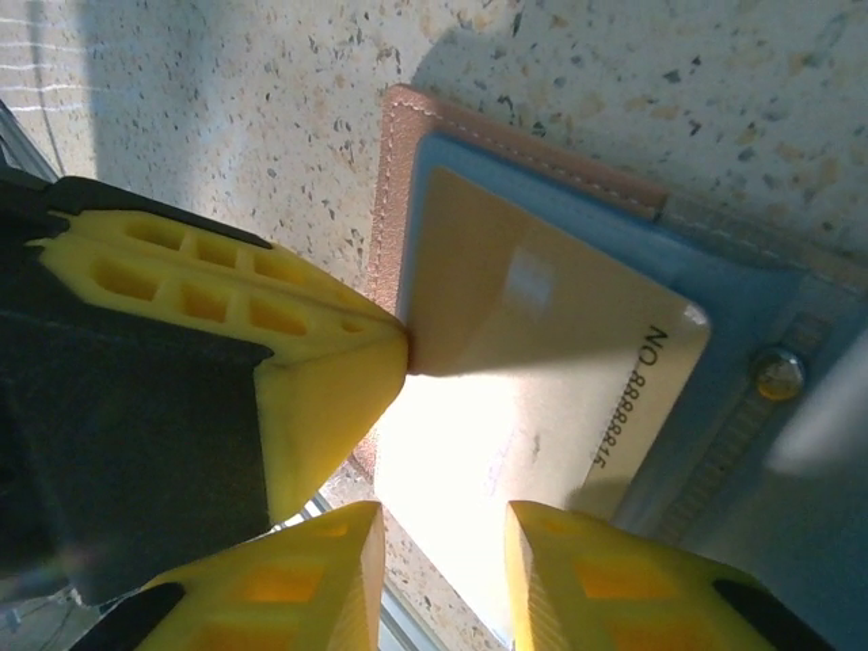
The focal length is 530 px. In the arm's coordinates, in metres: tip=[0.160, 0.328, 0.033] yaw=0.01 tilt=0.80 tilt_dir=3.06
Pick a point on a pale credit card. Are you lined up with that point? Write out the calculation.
Pale credit card: at (556, 358)
Going straight down, the gripper lands at: (495, 491)
Error right in the image ≈ 0.011 m
Error up in the image ≈ 0.032 m
Image right, in the arm's axes = (cos(yaw), sin(yaw)) = (cos(0.01), sin(0.01)) = (1.000, 0.010)
Image up, in the arm's axes = (-sin(yaw), cos(yaw)) = (-0.010, 1.000)
Move = error right × image right + error up × image up = 0.011 × (1.000, 0.010) + 0.032 × (-0.010, 1.000) = (0.011, 0.032) m
New position = tip + move = (0.160, 0.328) + (0.011, 0.032) = (0.171, 0.360) m
Distance to move = √(0.011² + 0.032²) = 0.034 m
Lined up (within 0.02 m)? 0.034 ≥ 0.02, so no
